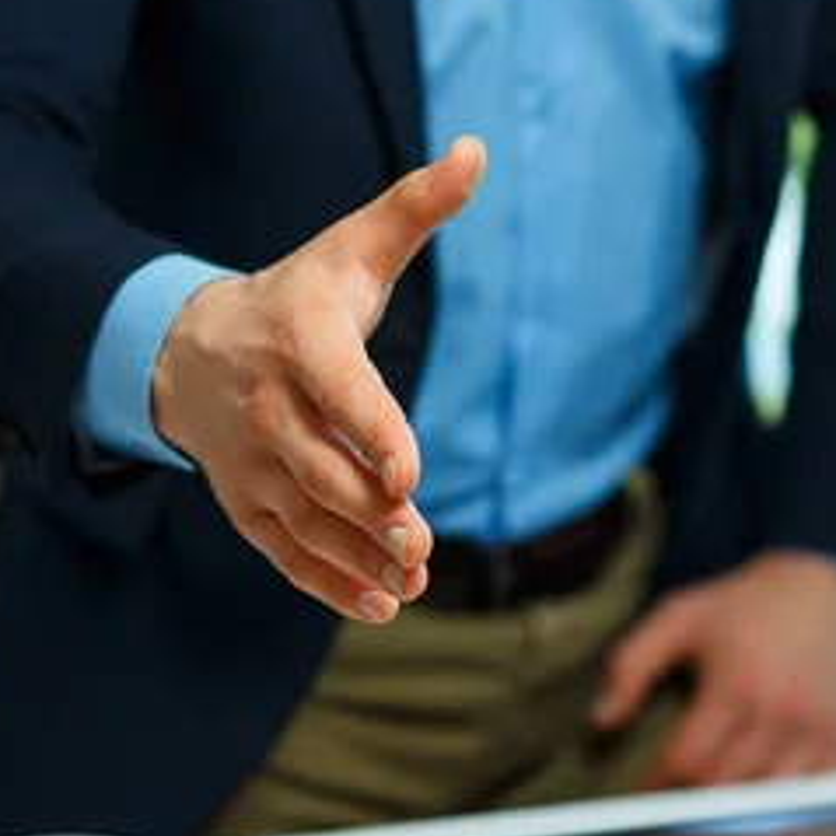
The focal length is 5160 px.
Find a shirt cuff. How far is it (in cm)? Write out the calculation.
Position in the image: (134, 358)
Opposite edges: (106, 452), (173, 253)
Apparent size = sqrt((173 - 106)**2 + (452 - 253)**2) = 210 px
Real size ~ 9.3 cm
Depth = focal length * real size / apparent size = 5160 * 9.3 / 210 = 228.5 cm
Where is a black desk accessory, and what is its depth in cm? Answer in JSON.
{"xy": [816, 830], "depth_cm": 233.7}
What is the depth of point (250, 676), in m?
2.651
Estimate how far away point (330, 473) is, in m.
2.064
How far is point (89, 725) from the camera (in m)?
2.665
